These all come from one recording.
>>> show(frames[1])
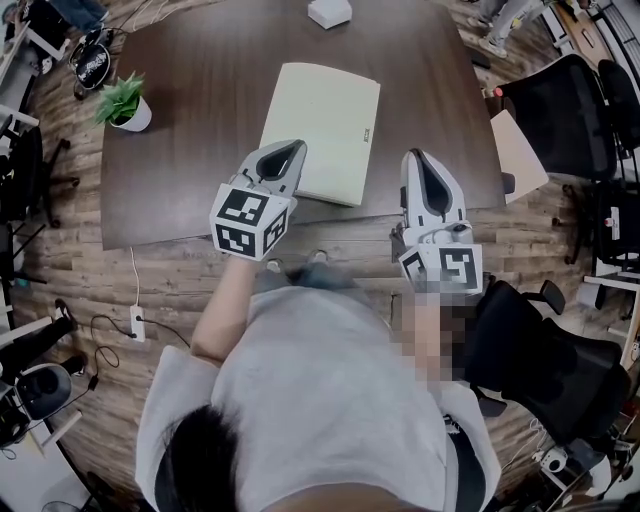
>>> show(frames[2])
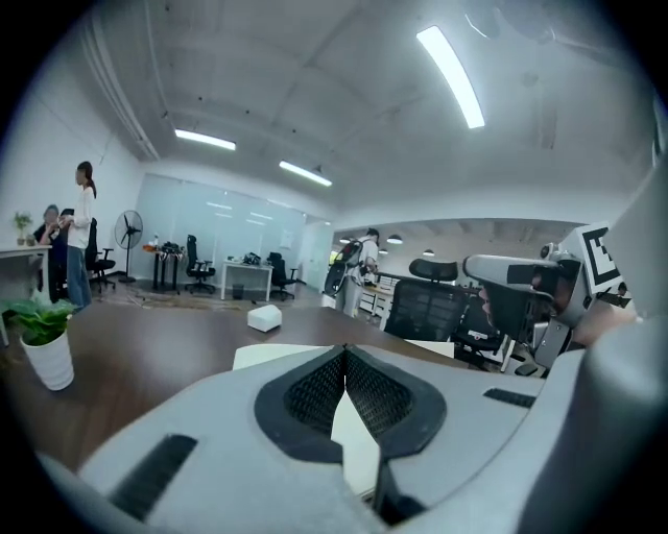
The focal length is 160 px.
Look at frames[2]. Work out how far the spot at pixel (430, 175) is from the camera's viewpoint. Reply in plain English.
The camera's distance to the spot at pixel (430, 175) comes out to 262 centimeters.
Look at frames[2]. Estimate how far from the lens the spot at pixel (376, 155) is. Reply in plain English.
Along the camera's viewing axis, the spot at pixel (376, 155) is 327 centimeters out.
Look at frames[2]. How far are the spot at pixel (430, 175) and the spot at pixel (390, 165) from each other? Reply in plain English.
The actual distance between the spot at pixel (430, 175) and the spot at pixel (390, 165) is close to 121 centimeters.
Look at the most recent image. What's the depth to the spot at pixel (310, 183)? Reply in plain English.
Seen from the camera, the spot at pixel (310, 183) lies at a depth of 431 centimeters.
